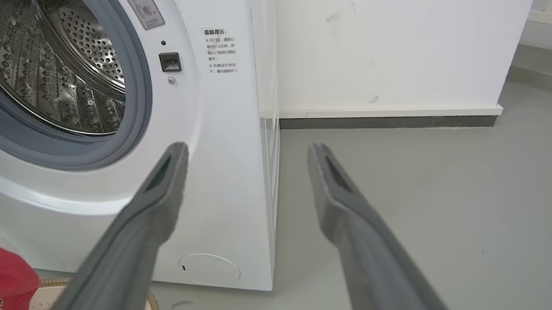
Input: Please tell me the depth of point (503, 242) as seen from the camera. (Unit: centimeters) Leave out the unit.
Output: 70.0
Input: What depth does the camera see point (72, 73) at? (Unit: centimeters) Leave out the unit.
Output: 71.1
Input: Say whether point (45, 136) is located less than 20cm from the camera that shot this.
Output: nope
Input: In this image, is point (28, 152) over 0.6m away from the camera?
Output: nope
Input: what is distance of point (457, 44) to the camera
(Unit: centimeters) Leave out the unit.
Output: 86.3
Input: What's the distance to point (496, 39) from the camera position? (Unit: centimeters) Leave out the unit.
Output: 85.0
